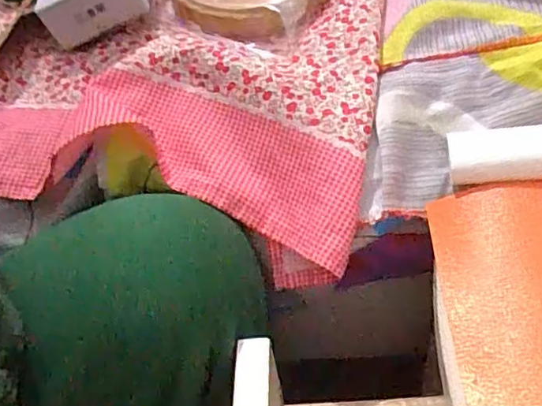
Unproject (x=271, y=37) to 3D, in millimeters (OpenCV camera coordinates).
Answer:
(0, -105, 368)

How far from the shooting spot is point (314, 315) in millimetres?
382

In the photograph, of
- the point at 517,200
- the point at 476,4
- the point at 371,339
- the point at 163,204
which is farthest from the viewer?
the point at 371,339

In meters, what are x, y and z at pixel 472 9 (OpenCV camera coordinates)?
(0.124, -0.120, 0.350)

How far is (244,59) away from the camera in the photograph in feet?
1.08

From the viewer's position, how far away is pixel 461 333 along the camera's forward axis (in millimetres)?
244

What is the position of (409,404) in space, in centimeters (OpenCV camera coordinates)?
(7.2, 10.6, 30.7)

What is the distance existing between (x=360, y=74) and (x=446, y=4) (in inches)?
3.25

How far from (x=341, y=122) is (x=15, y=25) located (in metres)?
0.26

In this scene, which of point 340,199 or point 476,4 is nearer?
point 340,199

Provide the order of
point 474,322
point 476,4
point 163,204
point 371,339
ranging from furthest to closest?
point 371,339, point 476,4, point 163,204, point 474,322

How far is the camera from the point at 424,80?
325mm

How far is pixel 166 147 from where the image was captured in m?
0.32

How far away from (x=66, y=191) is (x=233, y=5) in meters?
0.16

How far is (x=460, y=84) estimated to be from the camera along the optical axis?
323mm

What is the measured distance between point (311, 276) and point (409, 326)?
111 millimetres

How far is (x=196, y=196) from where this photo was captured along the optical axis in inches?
12.18

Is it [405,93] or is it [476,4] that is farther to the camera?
[476,4]

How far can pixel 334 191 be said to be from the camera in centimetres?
30.2

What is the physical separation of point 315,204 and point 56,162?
14.1 centimetres

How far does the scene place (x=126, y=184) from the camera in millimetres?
324

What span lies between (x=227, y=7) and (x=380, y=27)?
101 mm

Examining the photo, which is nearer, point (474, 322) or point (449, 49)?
point (474, 322)
